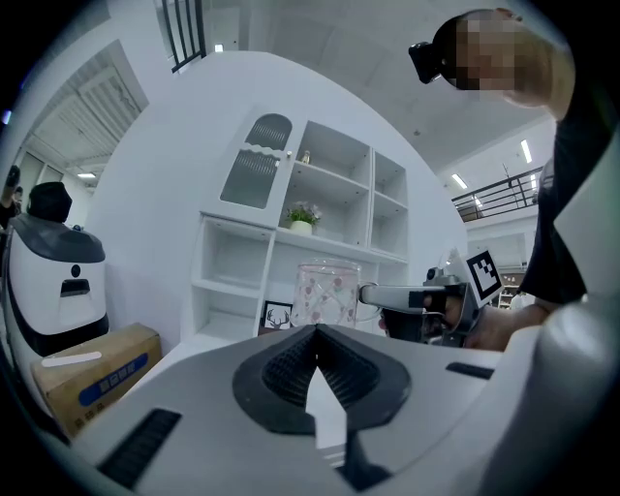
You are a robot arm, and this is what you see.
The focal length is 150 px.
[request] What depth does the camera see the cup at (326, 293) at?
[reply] The distance between the lens and the cup at (326, 293) is 16.9cm.
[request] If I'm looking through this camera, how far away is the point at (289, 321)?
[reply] In camera coordinates, the point at (289, 321) has a depth of 68.7cm.
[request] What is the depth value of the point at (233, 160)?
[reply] The depth of the point at (233, 160) is 50.2cm.
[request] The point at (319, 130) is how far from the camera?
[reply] The depth of the point at (319, 130) is 67.8cm.
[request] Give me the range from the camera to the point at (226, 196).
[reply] The camera is separated from the point at (226, 196) by 48.6cm.
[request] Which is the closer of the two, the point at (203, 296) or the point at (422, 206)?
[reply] Between the point at (203, 296) and the point at (422, 206), the one that comes first in depth is the point at (203, 296).
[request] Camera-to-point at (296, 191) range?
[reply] The range from the camera to the point at (296, 191) is 79.6cm.
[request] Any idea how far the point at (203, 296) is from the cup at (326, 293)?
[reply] Measured in 3D, the distance from the point at (203, 296) to the cup at (326, 293) is 64.5cm.
